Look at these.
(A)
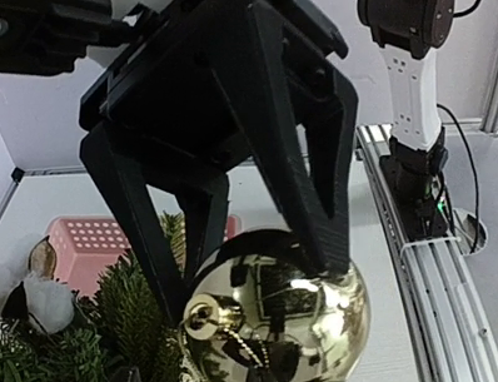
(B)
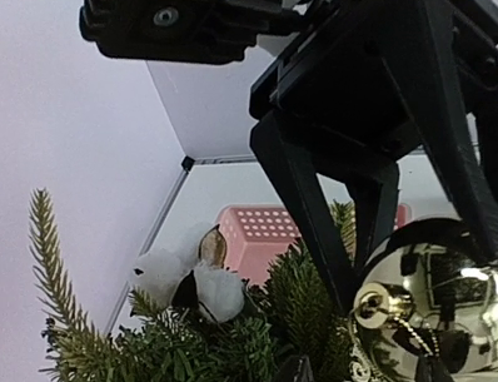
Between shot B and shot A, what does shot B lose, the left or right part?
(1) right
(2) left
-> 1
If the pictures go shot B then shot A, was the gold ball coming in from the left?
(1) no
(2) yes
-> 1
